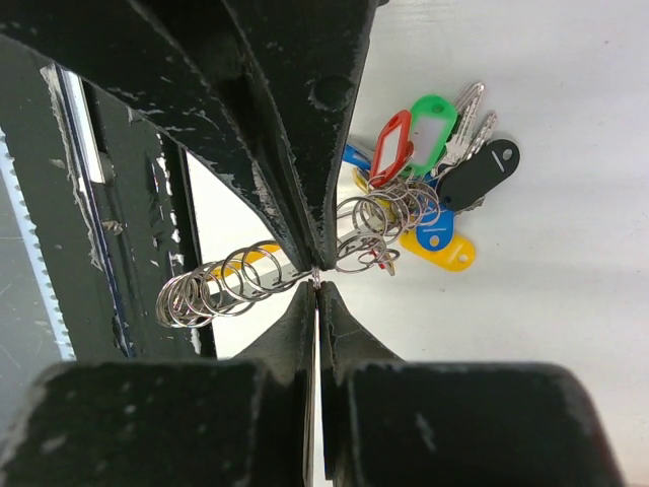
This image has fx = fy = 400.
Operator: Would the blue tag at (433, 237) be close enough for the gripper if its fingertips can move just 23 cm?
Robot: Yes.
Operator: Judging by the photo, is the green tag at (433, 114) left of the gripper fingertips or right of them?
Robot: right
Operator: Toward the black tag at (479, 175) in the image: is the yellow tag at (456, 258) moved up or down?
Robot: up
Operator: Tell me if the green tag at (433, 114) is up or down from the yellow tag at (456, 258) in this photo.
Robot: up
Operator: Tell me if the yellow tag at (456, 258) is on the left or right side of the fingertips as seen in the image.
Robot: right
